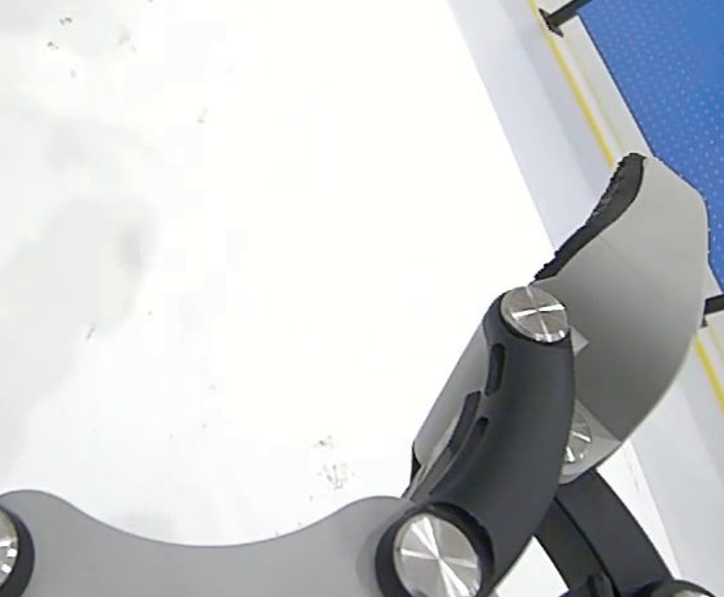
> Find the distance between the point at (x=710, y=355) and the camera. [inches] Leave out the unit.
108.3
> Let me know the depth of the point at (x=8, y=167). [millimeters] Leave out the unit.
244
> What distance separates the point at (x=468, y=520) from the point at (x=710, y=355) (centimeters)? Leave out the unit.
296.6
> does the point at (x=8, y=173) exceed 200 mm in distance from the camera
yes
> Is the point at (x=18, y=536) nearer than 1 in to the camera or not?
no
